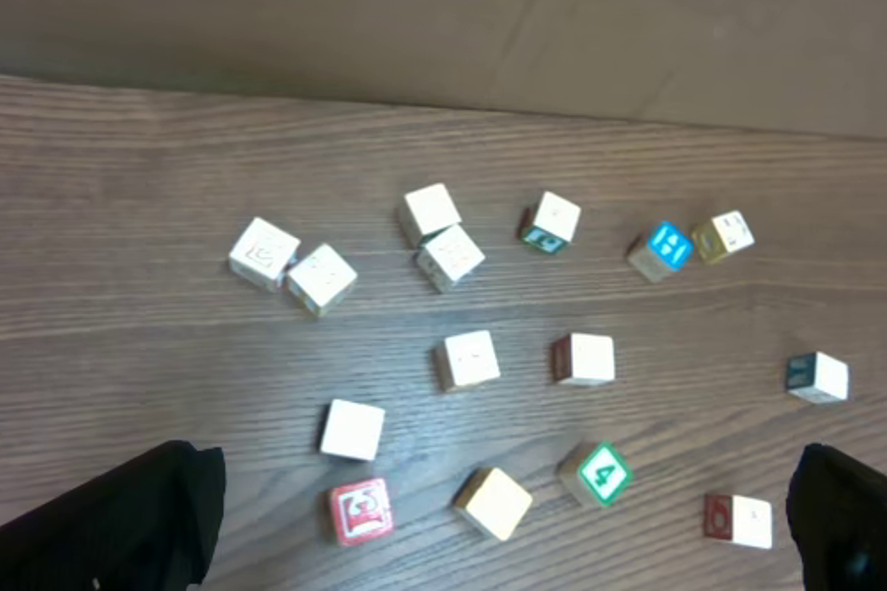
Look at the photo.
<question>Which side of the block at <494, 501>, left or right as the camera sees it, would you poke so that it slides closer to the white cube at <352, 432>?</question>
<answer>right</answer>
<question>If the photo were cut vertically halfway between the white cube at <352, 432> and the block at <494, 501>, would the block at <494, 501> be on the right or left piece?</question>
<answer>right</answer>
